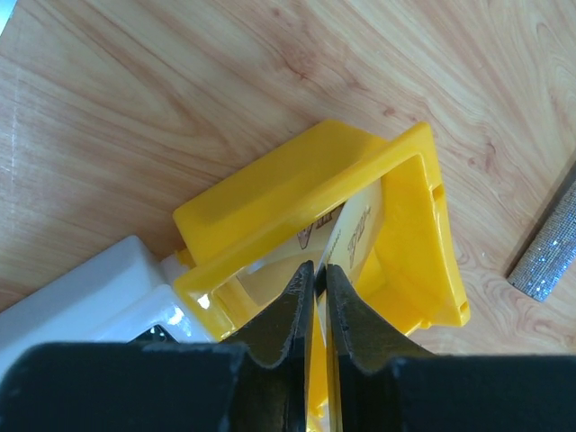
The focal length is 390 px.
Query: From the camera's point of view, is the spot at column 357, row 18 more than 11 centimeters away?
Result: Yep.
